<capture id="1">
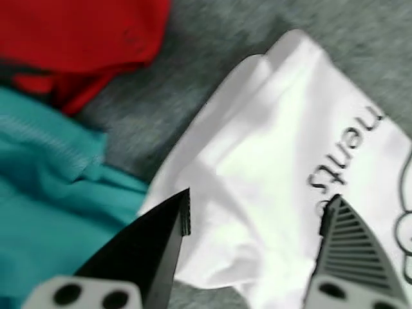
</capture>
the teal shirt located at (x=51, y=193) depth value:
16.3 cm
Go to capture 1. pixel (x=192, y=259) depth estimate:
17.6 cm
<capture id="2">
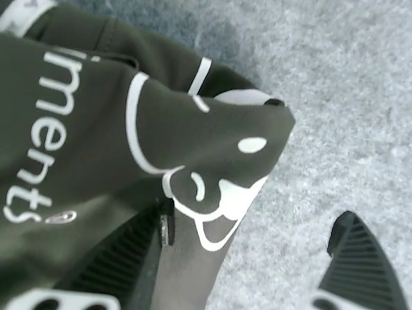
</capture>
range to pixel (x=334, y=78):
15.3 cm
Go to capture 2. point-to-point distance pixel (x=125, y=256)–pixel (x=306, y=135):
11.4 cm
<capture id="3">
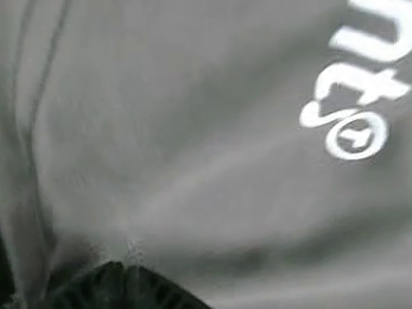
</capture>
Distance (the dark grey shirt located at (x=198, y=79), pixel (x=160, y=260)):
5.0 cm
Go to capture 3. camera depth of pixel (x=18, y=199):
13.2 cm
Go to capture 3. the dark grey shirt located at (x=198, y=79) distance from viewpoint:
13.0 cm
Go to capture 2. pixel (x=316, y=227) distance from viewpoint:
17.4 cm
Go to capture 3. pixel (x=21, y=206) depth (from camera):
13.3 cm
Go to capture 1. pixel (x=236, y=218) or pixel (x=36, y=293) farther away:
pixel (x=236, y=218)
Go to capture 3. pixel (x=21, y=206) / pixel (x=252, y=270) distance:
6.4 cm
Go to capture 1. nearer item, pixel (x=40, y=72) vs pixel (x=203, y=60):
pixel (x=40, y=72)
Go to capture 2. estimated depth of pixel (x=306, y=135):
16.0 cm
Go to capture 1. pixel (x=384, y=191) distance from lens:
18.7 cm
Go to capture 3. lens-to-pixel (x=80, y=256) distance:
14.0 cm
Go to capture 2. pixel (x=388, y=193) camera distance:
17.0 cm
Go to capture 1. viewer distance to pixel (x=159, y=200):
17.0 cm
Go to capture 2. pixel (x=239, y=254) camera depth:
17.7 cm
